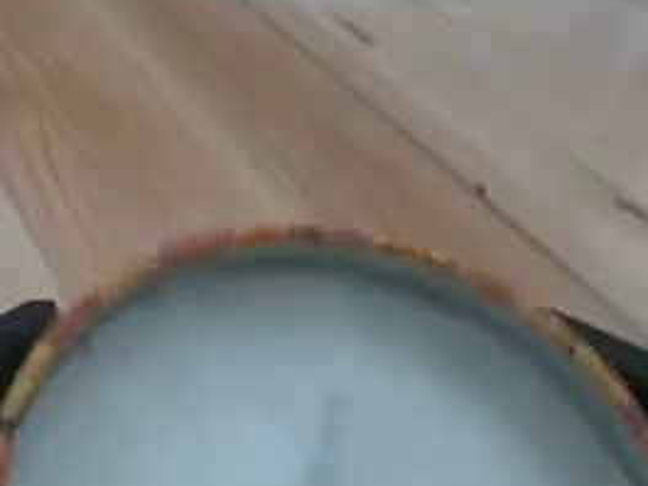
Quick one: pixel x=391, y=408 or pixel x=634, y=202, which is farther out from the camera?
pixel x=634, y=202
Depth estimate for pixel x=541, y=146, please. Roughly is fine.
approx. 17 centimeters
What's the distance from my viewpoint to pixel x=153, y=244? Roughly is fine.
approx. 13 centimeters
Compared to the white tealight at x=327, y=470, how much farther from the lens is pixel x=143, y=229? Roughly is fine.
approx. 6 centimeters
